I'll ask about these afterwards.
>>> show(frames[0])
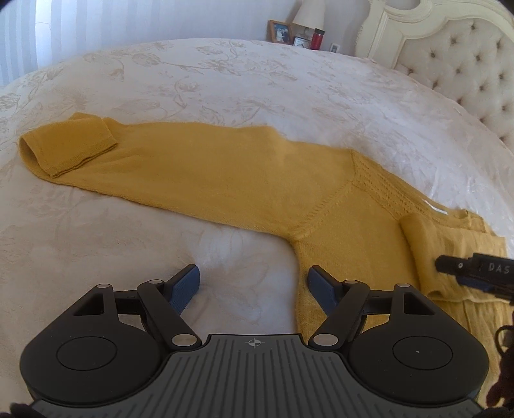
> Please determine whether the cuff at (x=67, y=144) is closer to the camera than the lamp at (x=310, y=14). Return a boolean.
true
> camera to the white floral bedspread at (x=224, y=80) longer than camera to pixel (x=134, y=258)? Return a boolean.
true
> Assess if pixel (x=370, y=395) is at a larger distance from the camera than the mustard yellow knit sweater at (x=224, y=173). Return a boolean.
false
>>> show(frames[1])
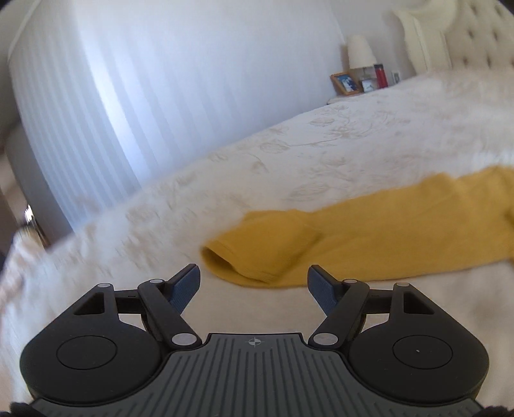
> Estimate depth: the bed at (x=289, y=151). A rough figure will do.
42 cm
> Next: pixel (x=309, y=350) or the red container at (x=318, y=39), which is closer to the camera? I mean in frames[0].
pixel (x=309, y=350)
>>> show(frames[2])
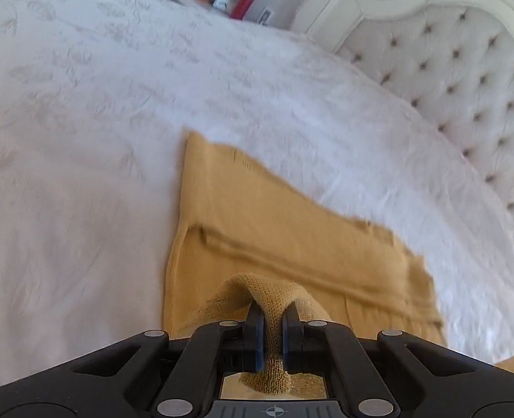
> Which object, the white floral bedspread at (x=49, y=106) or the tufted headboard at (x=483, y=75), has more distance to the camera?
the tufted headboard
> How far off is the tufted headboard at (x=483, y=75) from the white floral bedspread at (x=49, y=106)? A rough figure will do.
144 cm
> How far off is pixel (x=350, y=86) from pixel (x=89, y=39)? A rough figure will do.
86 cm
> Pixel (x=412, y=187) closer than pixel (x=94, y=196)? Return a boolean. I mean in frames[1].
true
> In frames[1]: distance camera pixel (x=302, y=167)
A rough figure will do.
36 cm
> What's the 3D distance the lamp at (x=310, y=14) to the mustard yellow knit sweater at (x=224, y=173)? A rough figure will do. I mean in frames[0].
149 cm
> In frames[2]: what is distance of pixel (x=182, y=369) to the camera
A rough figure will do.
7 cm
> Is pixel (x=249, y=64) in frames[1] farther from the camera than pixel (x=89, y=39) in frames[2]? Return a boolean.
true
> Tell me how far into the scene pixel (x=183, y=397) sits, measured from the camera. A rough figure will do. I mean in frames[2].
6 cm
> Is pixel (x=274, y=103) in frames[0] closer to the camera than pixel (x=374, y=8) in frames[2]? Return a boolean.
true
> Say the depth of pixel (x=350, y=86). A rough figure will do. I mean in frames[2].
105 cm
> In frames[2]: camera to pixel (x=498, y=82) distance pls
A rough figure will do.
104 cm
